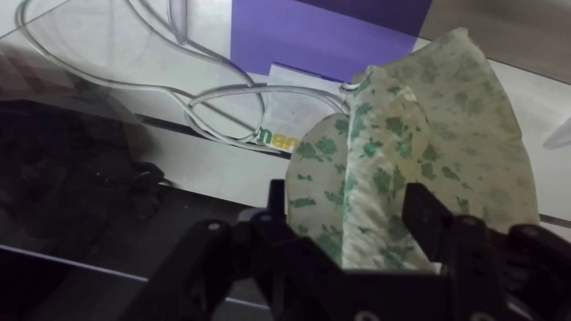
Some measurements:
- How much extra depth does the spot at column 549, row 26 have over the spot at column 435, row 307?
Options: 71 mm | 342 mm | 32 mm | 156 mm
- 342 mm
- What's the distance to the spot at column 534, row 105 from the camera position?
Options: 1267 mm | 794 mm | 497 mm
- 497 mm
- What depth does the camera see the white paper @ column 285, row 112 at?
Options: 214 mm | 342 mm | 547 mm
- 547 mm
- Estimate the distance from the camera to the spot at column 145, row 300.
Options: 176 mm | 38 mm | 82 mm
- 82 mm
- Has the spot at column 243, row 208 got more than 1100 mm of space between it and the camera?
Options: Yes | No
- No
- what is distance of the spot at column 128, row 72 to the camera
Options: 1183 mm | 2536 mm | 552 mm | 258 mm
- 552 mm
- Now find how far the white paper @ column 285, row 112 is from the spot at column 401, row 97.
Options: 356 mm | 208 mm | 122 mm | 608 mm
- 356 mm
